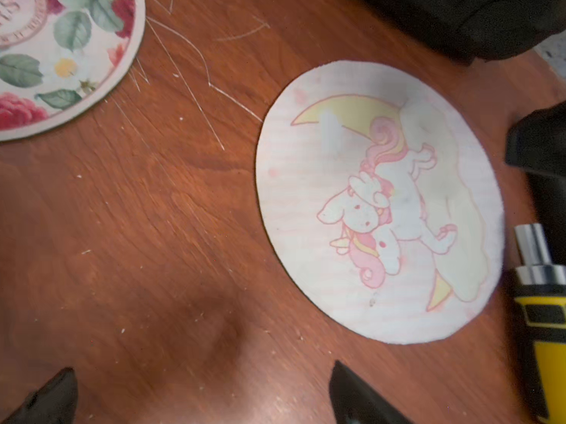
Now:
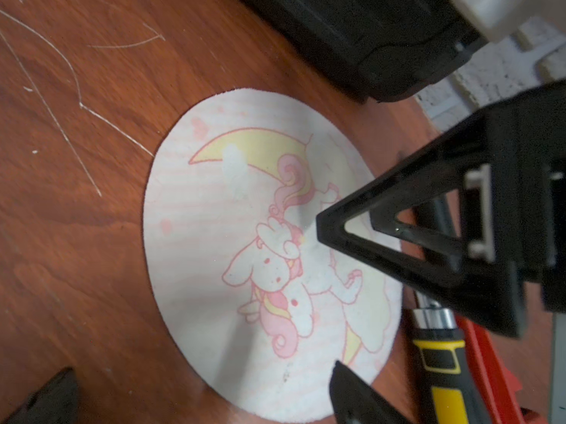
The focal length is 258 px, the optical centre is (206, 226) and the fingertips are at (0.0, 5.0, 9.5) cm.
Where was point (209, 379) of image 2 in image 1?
[306, 291]
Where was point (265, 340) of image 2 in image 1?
[353, 270]
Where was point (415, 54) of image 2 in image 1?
[531, 5]
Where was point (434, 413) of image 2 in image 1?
[535, 366]
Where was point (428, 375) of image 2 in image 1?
[531, 330]
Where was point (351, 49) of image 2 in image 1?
[452, 9]
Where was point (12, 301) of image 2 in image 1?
[170, 215]
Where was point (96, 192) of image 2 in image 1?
[221, 147]
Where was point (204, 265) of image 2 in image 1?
[303, 205]
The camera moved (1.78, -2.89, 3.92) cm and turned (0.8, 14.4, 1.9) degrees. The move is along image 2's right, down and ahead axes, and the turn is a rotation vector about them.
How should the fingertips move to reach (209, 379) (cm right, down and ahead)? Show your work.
Match in image 1: (306, 291)
Lens distortion: small
With the camera's turn undone = (306, 291) rotated by (-0.8, -14.4, -1.9) degrees = (239, 289)
Shift in y = 289 − 379 = -90 px
Pixels from centre = 289 − 226 = 63 px
Depth = (focal length × move down − pixels from centre × move ahead) / shift = (258 × (-2.89) − 63 × 3.92) / (-90) = (-745.62 − 246.96) / (-90) = -992.58 / (-90) = 11.0 cm
Right of the camera ≈ 0.2 cm
Down from the camera ≈ 6.1 cm
From the fingertips = (right, down, depth) − fingertips = (0.2, 6.1, 11.0) − (0.0, 5.0, 9.5) = (0.2, 1.1, 1.5) cm
Would the fingertips close on that exact spot? maybe
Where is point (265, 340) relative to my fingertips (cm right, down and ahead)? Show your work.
Match in image 1: (353, 270)
Lens distortion: small
With the camera's turn undone = (353, 270) rotated by (-0.8, -14.4, -1.9) degrees = (278, 266)
Shift in y = 266 − 340 = -74 px
Pixels from centre = 266 − 226 = 40 px
Depth = (focal length × move down − pixels from centre × move ahead) / shift = (258 × (-2.89) − 40 × 3.92) / (-74) = (-745.62 − 156.8) / (-74) = -902.42 / (-74) = 12.2 cm
Right of the camera ≈ 2.8 cm
Down from the camera ≈ 5.1 cm
From the fingertips = (right, down, depth) − fingertips = (2.8, 5.1, 12.2) − (0.0, 5.0, 9.5) = (2.8, 0.1, 2.7) cm
Would the fingertips close on that exact spot? no
